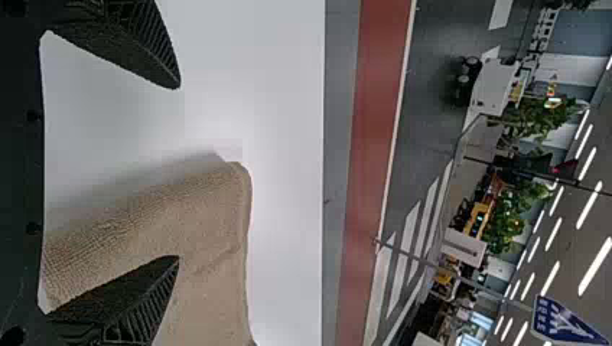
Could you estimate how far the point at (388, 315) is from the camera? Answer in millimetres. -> 5603 mm.
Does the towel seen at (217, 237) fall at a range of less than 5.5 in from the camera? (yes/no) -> No.
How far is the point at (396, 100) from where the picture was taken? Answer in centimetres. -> 285.2 cm.
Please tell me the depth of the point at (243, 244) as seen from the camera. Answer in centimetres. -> 37.9 cm.
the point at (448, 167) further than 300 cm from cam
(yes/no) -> Yes.
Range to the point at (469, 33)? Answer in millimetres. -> 4426 mm.
